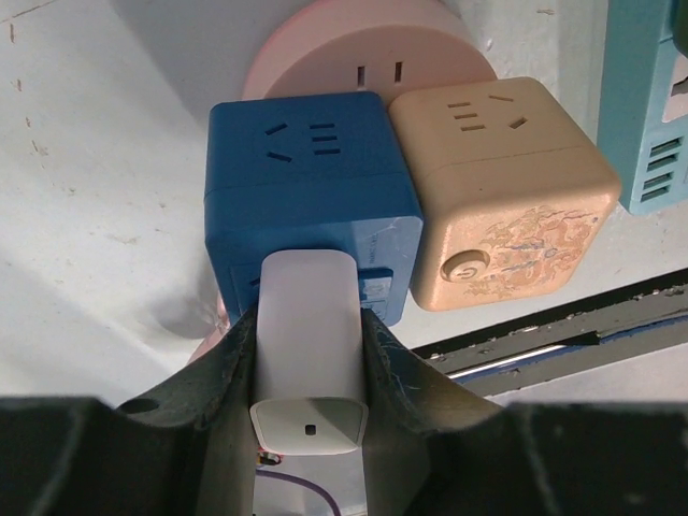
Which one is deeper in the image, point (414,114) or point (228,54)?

point (228,54)

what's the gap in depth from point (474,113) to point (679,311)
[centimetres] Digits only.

26.3

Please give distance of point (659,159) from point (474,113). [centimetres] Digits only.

12.9

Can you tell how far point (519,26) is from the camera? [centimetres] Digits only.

18.4

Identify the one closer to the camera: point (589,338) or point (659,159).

point (659,159)

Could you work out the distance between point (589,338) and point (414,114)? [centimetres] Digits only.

35.4

